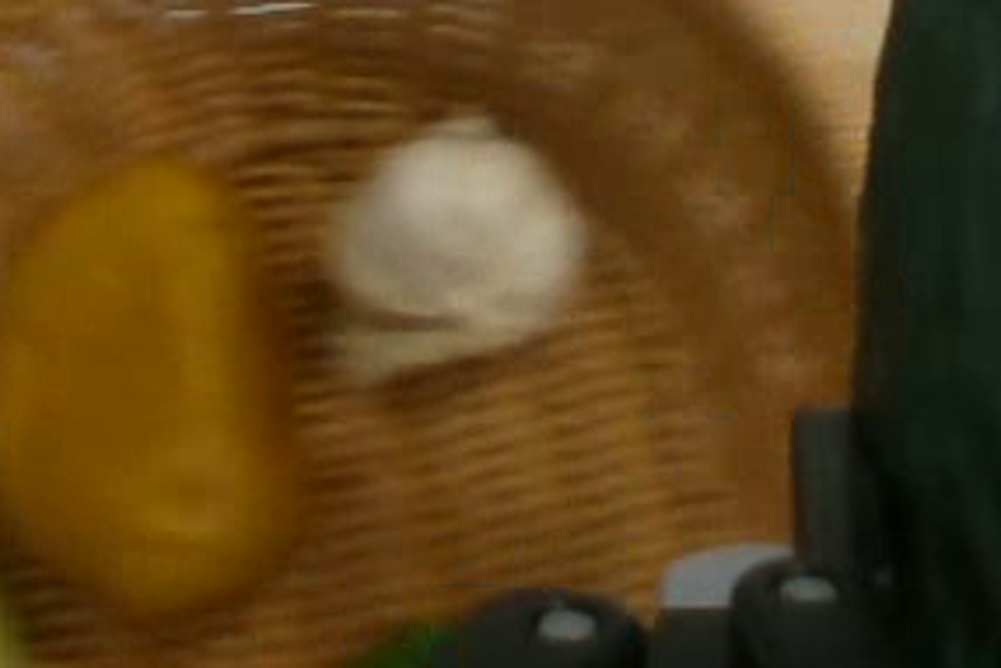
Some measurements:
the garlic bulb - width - 54 mm.
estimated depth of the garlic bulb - 425 mm.
